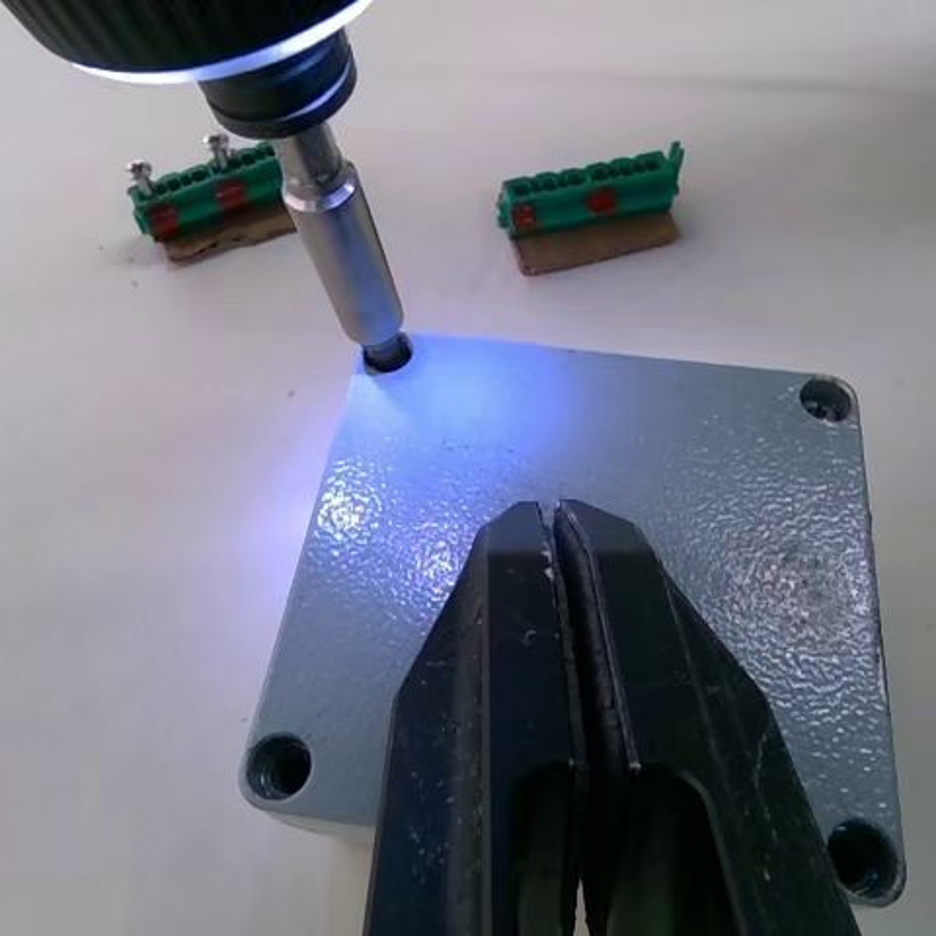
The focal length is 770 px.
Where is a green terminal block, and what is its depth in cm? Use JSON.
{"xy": [545, 203], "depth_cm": 17.7}
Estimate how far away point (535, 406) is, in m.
0.113
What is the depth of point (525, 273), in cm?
18.3
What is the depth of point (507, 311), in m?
0.178
